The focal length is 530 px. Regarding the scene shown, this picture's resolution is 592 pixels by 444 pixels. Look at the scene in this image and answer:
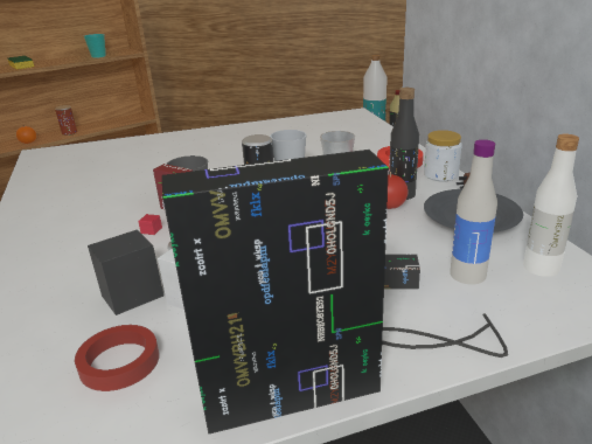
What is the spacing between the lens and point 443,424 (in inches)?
66.56

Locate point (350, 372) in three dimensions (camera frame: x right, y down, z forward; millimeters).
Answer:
(66, 179, 621)

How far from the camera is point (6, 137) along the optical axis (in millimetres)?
2429

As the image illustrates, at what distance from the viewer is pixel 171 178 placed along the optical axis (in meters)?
0.51

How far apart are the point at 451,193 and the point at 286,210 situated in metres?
0.69

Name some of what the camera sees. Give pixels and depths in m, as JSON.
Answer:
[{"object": "jar", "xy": [443, 155], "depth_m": 1.165}, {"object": "bottle", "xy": [552, 212], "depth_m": 0.794}, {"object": "box", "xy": [126, 271], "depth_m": 0.805}]

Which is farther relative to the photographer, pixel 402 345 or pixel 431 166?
pixel 431 166

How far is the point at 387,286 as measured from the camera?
83.9 centimetres

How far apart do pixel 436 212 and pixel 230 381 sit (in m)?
0.61

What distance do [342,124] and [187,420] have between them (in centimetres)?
114.1

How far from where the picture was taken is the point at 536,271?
850 millimetres

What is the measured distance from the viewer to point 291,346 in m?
0.58

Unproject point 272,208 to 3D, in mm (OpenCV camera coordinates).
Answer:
(-22, -13, 499)

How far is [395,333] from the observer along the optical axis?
0.74m

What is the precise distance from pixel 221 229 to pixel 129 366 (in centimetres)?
29.7

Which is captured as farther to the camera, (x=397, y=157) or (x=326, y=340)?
(x=397, y=157)

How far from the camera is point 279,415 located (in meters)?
0.62

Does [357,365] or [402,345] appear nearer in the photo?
[357,365]
